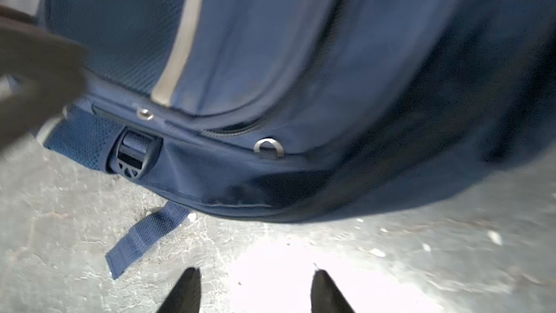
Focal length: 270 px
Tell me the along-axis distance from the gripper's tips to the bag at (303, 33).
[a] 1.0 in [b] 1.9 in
[b] 1.9 in
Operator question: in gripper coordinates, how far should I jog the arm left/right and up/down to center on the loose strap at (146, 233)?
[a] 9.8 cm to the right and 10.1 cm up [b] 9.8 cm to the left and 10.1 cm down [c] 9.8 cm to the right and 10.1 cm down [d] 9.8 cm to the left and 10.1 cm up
[b] 9.8 cm to the left and 10.1 cm down
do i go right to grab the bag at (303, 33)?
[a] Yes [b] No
[a] Yes
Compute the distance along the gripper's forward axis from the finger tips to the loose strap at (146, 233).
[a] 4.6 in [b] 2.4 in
[a] 4.6 in
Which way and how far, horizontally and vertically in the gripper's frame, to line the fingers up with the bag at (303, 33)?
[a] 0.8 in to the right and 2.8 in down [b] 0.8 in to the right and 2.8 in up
[b] 0.8 in to the right and 2.8 in up
